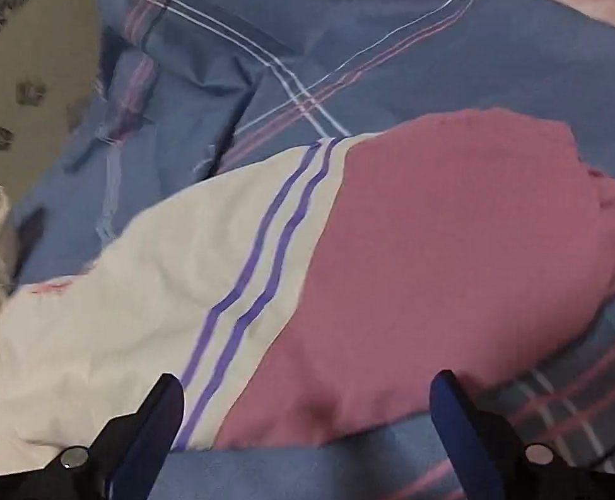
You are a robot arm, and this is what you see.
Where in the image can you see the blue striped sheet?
[441, 54]
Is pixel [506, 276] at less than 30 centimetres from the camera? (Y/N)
Y.
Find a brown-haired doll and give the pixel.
Not in this picture.
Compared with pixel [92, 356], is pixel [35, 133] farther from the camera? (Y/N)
Y.
